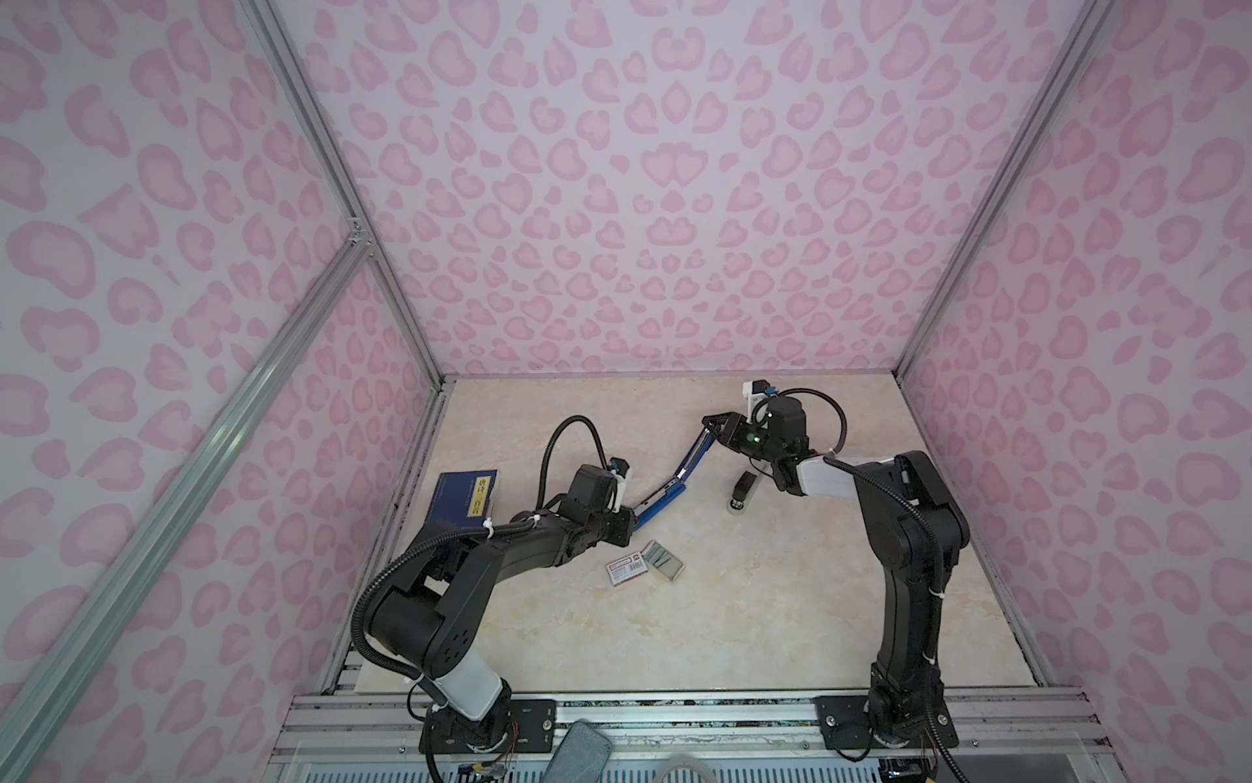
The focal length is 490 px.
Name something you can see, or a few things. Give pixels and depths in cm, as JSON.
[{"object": "silver staple tray", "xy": [654, 552], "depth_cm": 92.7}, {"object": "red white staple box", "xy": [621, 570], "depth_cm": 89.9}, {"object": "aluminium front rail", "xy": [1029, 722], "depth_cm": 76.3}, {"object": "grey cloth pad", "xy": [582, 743], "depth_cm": 70.5}]
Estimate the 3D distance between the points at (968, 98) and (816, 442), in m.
0.67
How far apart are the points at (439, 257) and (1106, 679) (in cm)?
136.3
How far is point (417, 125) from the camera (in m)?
0.82
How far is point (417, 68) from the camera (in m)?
0.77
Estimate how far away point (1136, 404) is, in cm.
71.3
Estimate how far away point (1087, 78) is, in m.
0.74
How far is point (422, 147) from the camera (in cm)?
85.1
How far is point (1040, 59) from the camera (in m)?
0.77
